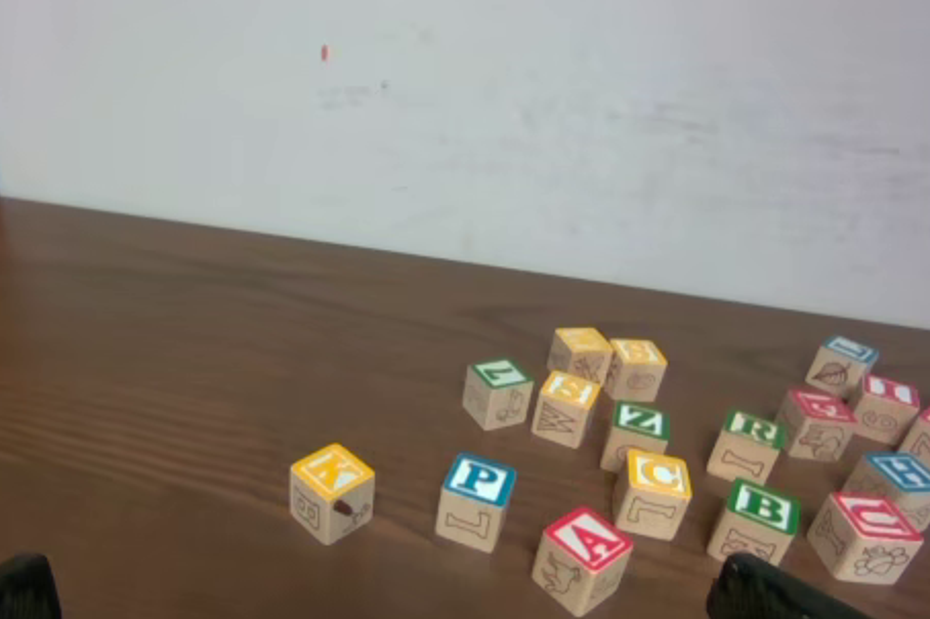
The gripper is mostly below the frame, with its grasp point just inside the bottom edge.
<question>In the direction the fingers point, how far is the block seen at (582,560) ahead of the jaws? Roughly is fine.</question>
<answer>6 inches</answer>
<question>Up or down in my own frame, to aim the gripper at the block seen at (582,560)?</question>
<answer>down</answer>
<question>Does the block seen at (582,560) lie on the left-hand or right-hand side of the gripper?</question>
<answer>right</answer>
